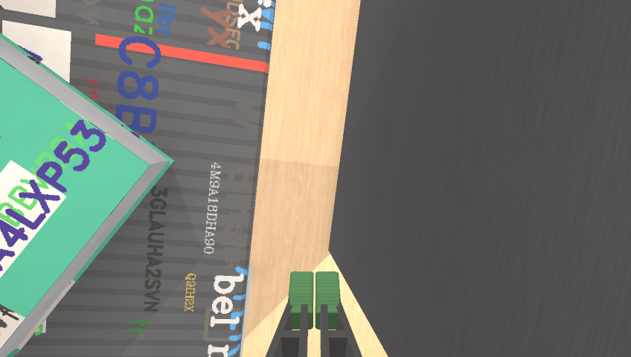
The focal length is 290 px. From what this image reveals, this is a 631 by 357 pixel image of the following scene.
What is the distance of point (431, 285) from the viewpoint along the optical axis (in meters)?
0.42

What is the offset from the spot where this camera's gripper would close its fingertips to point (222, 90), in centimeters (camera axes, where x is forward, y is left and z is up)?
(3.4, 5.0, 9.1)

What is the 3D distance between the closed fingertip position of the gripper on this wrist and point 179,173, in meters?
0.09

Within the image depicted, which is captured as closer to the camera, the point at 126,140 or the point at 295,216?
the point at 126,140

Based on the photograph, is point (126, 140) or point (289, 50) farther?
point (289, 50)

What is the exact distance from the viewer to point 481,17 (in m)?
0.37

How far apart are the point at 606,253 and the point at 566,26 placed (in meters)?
0.20

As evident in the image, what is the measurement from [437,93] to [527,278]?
0.946ft

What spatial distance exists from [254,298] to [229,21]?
1019mm

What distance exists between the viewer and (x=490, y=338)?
1.009 ft

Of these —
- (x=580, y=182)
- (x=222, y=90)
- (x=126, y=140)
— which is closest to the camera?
(x=126, y=140)

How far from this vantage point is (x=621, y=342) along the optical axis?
0.20m

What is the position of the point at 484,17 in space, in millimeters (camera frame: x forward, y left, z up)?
(369, -211, 202)

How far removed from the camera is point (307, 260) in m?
1.04

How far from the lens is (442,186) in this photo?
41.8 cm

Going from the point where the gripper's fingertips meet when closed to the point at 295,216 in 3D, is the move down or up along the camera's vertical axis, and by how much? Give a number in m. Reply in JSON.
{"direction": "down", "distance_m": 0.089}

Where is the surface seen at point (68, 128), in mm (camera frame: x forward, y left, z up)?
(119, 100, 20)

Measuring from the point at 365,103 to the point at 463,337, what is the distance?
59.9 cm

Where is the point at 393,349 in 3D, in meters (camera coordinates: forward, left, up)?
(0.509, -0.135, -0.297)

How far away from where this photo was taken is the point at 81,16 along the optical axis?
0.14 m

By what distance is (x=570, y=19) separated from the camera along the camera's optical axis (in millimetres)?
258

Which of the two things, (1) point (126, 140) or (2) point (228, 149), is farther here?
(2) point (228, 149)

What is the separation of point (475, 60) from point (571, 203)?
219 mm

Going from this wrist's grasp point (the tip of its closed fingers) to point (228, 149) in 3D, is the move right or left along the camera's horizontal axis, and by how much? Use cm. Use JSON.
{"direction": "left", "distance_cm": 4.8}

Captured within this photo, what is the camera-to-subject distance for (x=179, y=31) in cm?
15.2

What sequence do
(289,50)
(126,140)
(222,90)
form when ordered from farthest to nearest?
(289,50), (222,90), (126,140)

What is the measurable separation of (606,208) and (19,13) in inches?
14.87
